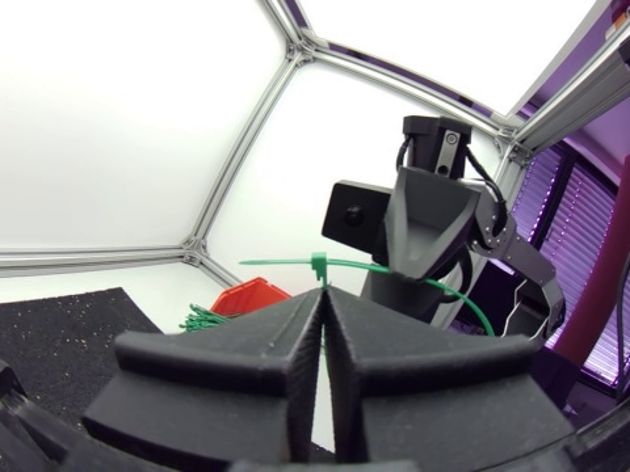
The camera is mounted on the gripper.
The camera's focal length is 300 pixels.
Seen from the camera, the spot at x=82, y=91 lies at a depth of 35.5cm.
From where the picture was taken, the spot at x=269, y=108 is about 84.7cm away.
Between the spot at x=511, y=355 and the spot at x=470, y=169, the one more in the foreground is the spot at x=511, y=355.
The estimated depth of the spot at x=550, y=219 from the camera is 192.1cm.
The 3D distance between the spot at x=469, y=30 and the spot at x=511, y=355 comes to 60.9cm.
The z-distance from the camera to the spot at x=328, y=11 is 57.2cm.
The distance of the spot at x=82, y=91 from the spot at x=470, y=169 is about 91.8cm.
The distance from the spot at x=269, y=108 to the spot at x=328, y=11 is 35.8cm.
